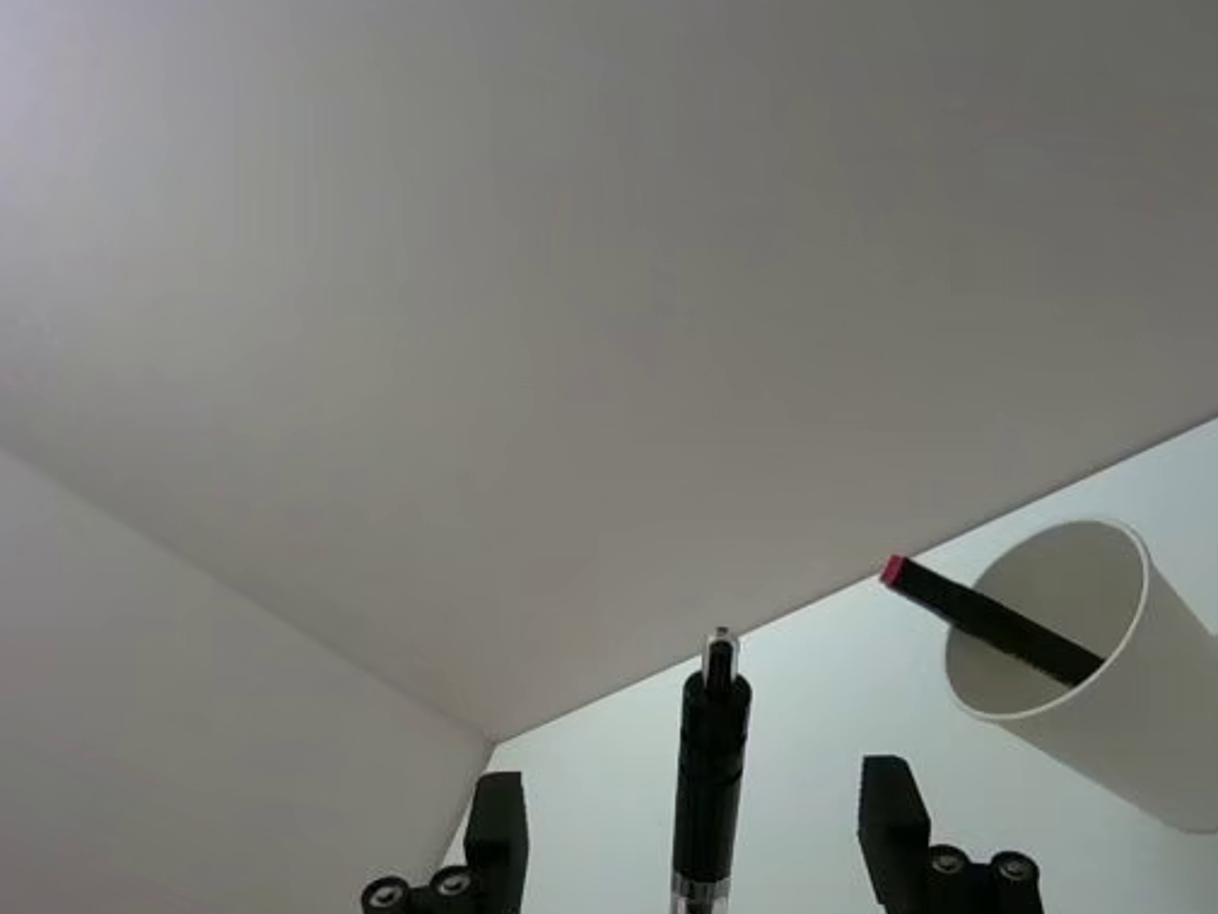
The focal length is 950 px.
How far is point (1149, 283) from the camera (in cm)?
45.7
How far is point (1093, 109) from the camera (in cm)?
40.6
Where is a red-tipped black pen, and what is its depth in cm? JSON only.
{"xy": [973, 613], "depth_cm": 36.9}
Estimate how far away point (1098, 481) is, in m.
0.546
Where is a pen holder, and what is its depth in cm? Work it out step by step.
Pixel: (1166, 724)
Edge pixels: (1077, 771), (1176, 591)
Apparent size = √((1176 - 1077)² + (771 - 591)²) = 205 px
Actual size ≈ 7.5 cm
Depth = focal length · actual size / apparent size = 950 · 7.5 / 205 = 34.8 cm
